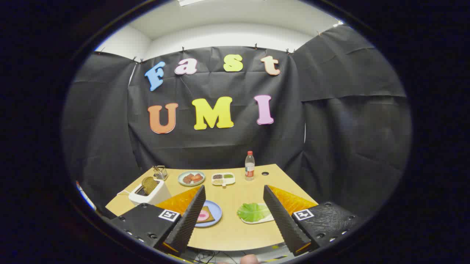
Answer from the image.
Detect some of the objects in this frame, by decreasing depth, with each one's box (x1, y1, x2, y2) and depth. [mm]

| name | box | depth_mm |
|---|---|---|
| yellow letter | [192, 96, 234, 130] | 1025 |
| orange letter | [261, 56, 280, 76] | 1012 |
| yellow letter | [223, 54, 243, 72] | 982 |
| orange letter | [148, 103, 178, 134] | 926 |
| white divided tray | [211, 172, 236, 186] | 752 |
| plastic bottle | [245, 151, 255, 181] | 725 |
| blue plate | [195, 200, 222, 227] | 428 |
| green lettuce | [237, 203, 271, 222] | 394 |

